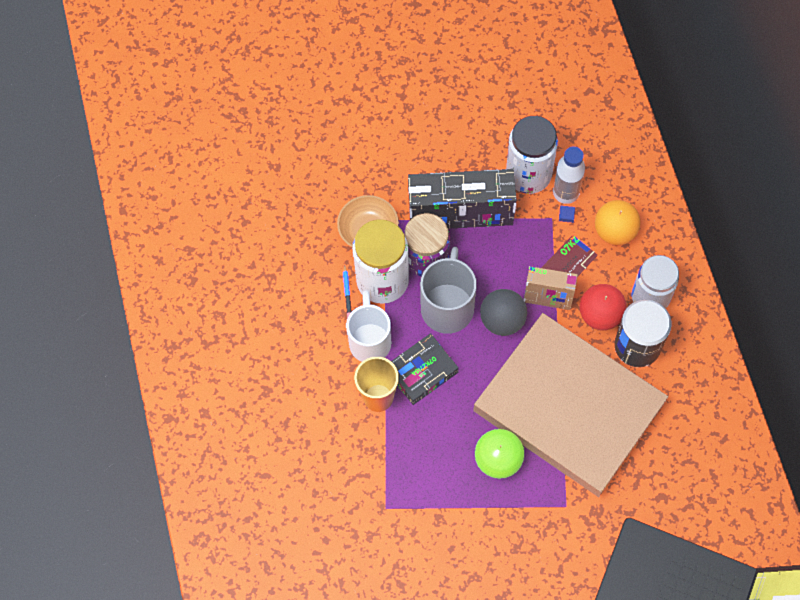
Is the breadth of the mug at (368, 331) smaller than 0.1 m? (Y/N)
Y

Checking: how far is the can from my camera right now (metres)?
around 2.2 m

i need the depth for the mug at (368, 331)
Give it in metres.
around 2.3 m

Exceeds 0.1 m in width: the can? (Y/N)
N

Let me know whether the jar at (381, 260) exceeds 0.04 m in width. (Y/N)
Y

